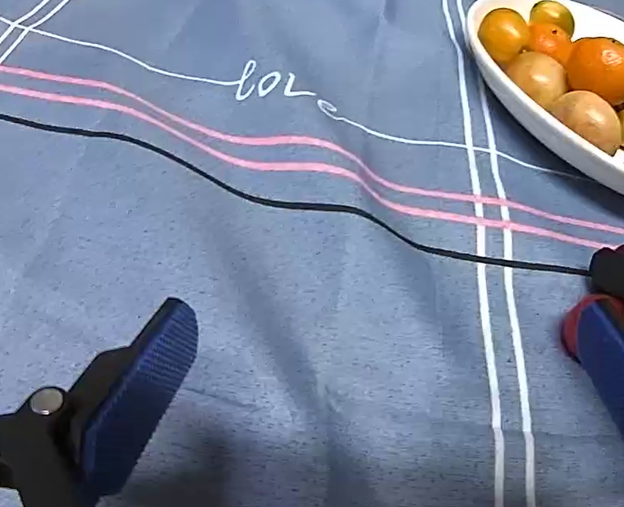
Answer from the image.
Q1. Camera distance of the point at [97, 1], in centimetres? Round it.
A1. Approximately 29 centimetres

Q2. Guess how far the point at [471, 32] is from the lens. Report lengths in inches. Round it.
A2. Approximately 11 inches

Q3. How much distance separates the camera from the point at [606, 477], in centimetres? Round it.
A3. Approximately 15 centimetres

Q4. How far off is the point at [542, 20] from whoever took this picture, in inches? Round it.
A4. Approximately 12 inches

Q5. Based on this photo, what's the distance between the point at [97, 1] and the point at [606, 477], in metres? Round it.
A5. Approximately 0.40 metres

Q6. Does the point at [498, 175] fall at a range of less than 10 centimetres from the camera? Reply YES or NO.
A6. NO

